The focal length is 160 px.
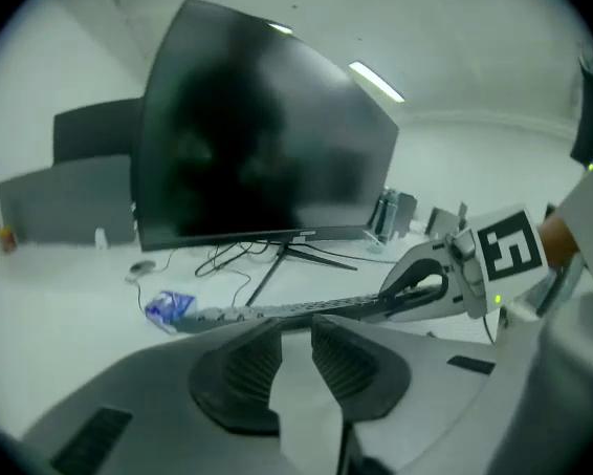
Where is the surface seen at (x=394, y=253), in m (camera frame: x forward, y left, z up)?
(0.593, -0.405, -0.065)

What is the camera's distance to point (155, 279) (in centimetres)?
27.1

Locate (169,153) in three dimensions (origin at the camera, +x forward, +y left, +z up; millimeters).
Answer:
(155, 160, 106)

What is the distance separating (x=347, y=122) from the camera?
28.7 centimetres

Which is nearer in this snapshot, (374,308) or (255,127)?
(374,308)

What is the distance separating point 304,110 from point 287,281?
34.3 centimetres

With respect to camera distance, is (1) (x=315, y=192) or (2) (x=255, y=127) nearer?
(2) (x=255, y=127)

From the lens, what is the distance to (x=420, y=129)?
2.459 m

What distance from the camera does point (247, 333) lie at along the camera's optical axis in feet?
0.256

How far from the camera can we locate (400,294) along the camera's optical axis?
19.6 cm

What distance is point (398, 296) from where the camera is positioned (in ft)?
0.629

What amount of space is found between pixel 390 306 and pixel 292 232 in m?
0.224

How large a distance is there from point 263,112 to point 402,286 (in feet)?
1.065

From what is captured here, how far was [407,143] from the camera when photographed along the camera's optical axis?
2780 mm

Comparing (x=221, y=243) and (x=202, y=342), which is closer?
(x=202, y=342)

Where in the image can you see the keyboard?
(275,309)

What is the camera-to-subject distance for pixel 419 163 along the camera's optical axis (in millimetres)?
2629

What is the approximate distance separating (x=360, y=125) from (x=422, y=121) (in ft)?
12.922
